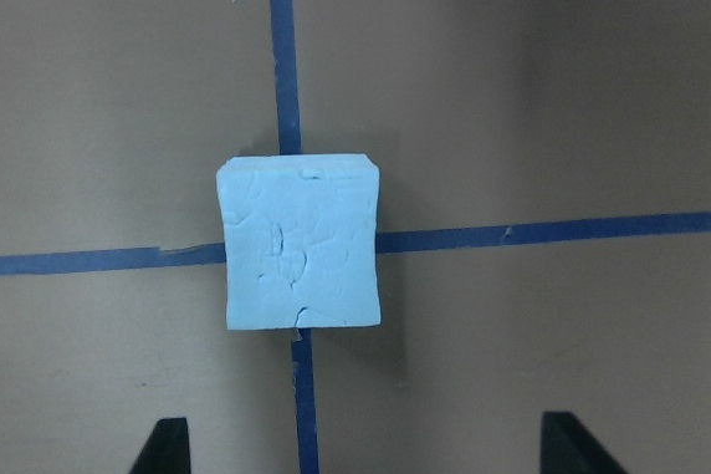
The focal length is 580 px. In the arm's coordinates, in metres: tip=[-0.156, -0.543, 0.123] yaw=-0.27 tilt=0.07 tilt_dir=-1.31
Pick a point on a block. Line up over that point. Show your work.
Block: pixel (297, 212)
Spot straight below the gripper: (335, 299)
Error right in the image ≈ -0.017 m
Error up in the image ≈ 0.052 m
Image right, in the arm's axes = (cos(yaw), sin(yaw)) = (cos(-0.27), sin(-0.27)) = (0.964, -0.267)
Image up, in the arm's axes = (-sin(yaw), cos(yaw)) = (0.267, 0.964)
Move = error right × image right + error up × image up = -0.017 × (0.964, -0.267) + 0.052 × (0.267, 0.964) = (-0.003, 0.055) m
New position = tip + move = (-0.156, -0.543) + (-0.003, 0.055) = (-0.159, -0.488) m
Distance to move = √((-0.003)² + 0.055²) = 0.055 m
Lined up before the move (within 0.02 m)? 0.055 ≥ 0.02, so no
